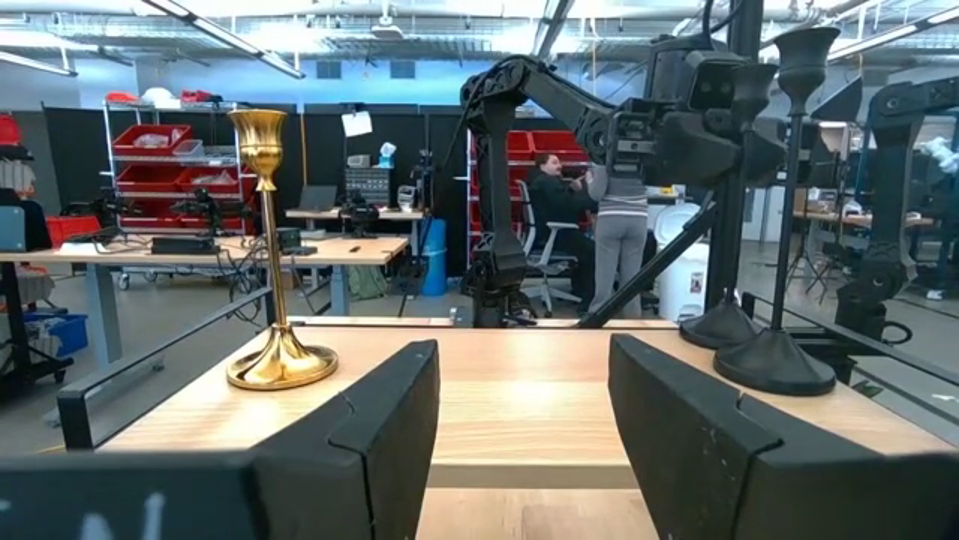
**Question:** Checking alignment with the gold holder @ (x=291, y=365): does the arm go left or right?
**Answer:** left

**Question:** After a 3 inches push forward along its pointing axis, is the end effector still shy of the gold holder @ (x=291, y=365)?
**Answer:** Yes.

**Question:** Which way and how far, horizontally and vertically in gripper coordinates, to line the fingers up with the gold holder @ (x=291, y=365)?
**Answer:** Left by 5.1 inches; down by 3.9 inches.

